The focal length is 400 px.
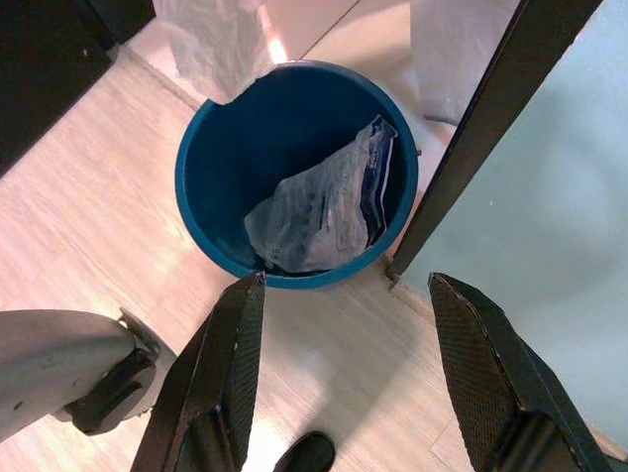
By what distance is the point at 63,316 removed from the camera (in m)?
0.314

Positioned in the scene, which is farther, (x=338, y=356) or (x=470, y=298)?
(x=338, y=356)

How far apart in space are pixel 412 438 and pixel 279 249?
0.376 m

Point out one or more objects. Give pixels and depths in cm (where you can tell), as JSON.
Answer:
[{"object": "bin", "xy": [294, 168], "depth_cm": 73.5}, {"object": "crumpled clear plastic bag", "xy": [315, 211]}]

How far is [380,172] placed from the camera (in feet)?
1.619

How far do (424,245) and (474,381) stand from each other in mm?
379

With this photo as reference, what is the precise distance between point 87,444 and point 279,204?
1.684 feet

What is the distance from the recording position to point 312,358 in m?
0.683

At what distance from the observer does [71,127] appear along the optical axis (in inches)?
34.60

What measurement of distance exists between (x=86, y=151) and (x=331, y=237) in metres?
0.598

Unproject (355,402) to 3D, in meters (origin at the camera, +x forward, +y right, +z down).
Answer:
(0.657, 0.067, 0.271)

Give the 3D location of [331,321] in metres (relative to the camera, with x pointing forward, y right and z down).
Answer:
(0.698, 0.030, 0.149)

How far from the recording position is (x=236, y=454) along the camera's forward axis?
0.077 meters

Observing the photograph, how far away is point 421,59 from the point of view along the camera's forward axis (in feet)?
1.927

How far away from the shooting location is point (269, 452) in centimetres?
64.6

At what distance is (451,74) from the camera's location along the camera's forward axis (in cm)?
55.4

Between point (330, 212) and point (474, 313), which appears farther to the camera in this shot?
point (330, 212)

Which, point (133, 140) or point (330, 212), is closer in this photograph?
point (330, 212)
